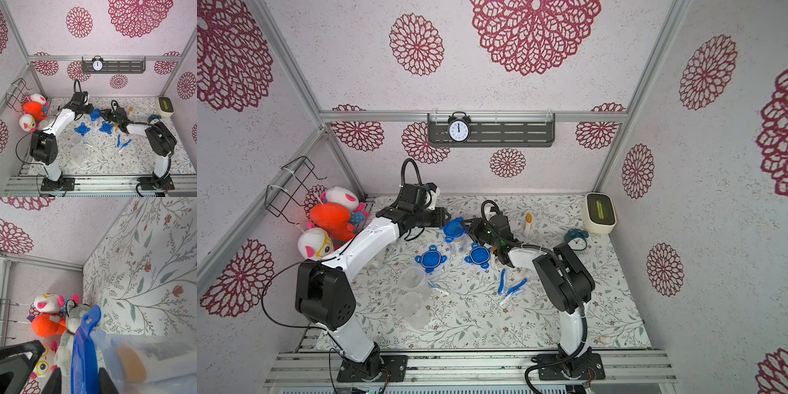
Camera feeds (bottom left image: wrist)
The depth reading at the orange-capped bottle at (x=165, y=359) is 12.2 centimetres.
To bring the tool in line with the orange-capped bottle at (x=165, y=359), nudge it right.
